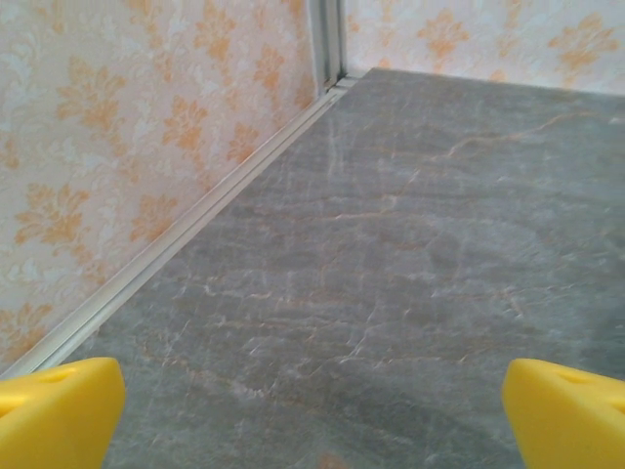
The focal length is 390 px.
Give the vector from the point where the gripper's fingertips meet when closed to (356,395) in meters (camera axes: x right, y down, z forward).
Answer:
(0.024, 0.048, 0.105)

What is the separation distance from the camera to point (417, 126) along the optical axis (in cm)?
38.2

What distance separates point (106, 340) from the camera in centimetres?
24.0

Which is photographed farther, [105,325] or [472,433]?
[105,325]

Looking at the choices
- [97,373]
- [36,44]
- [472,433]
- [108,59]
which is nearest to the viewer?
[97,373]

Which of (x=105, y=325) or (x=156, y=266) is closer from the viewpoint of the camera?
(x=105, y=325)

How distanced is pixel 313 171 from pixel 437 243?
0.431 ft

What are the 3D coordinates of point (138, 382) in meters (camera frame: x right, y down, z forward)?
(-0.097, 0.084, 0.217)

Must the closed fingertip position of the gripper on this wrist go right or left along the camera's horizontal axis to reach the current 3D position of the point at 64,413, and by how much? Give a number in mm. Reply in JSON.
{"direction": "left", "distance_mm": 48}

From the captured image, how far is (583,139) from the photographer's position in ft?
1.104

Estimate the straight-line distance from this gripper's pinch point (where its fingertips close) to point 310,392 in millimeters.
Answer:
119

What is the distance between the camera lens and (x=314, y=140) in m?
0.384

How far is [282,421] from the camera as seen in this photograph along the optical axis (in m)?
0.193

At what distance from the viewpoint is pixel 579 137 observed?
33.8 cm

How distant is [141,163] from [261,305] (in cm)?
18.4

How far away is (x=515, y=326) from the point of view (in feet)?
0.708

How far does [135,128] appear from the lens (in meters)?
0.323

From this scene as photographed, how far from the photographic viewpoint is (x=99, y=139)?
0.980 ft

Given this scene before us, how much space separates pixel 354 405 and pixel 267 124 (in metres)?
0.367

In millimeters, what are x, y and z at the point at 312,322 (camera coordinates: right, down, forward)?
(3, 53, 233)

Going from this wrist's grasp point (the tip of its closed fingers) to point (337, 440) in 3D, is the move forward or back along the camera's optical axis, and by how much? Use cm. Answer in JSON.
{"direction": "forward", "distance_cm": 9.0}

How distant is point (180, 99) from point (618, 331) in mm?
368

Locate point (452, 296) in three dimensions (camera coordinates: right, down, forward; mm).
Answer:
(89, 37, 235)

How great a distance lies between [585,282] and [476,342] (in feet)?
0.275

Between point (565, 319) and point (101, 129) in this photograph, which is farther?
point (101, 129)

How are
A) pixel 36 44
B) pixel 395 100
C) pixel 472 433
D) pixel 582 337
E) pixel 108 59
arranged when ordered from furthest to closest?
pixel 395 100 → pixel 108 59 → pixel 36 44 → pixel 582 337 → pixel 472 433

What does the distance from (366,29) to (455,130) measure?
0.718 ft
